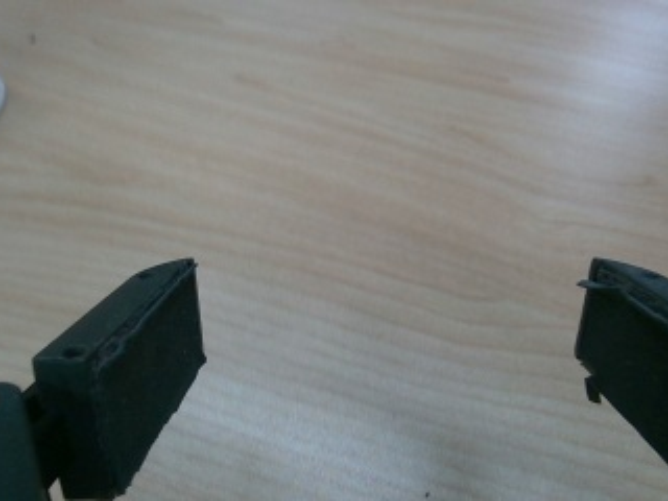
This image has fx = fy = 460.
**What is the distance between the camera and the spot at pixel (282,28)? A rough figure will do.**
About 28 cm

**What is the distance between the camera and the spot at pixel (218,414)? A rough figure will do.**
About 14 cm

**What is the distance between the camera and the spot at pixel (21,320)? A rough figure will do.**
About 15 cm

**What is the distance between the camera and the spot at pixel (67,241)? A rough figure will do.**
About 17 cm

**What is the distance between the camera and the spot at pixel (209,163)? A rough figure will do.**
About 20 cm

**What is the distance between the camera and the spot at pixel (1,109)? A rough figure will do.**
About 22 cm

